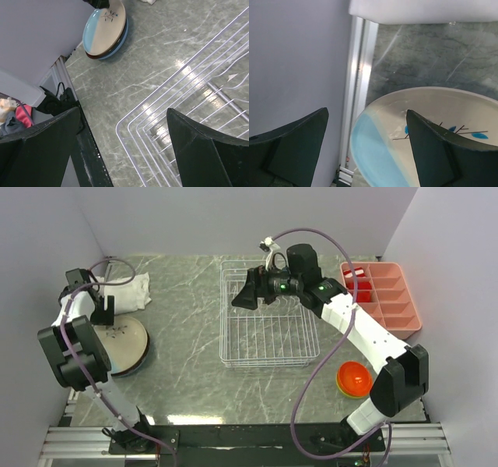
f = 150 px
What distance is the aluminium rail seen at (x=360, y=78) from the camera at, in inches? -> 8.7
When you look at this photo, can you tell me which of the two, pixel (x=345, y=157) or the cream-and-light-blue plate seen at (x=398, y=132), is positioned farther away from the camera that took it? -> pixel (x=345, y=157)
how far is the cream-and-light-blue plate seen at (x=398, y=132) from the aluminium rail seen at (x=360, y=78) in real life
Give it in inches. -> 3.7
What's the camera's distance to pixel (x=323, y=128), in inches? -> 5.4
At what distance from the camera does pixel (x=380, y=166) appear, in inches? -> 8.0
